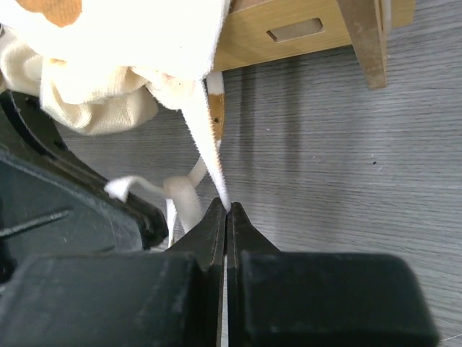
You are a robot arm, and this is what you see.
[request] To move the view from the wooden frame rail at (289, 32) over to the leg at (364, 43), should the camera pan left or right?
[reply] right
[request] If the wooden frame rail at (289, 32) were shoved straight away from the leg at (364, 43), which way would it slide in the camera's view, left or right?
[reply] left
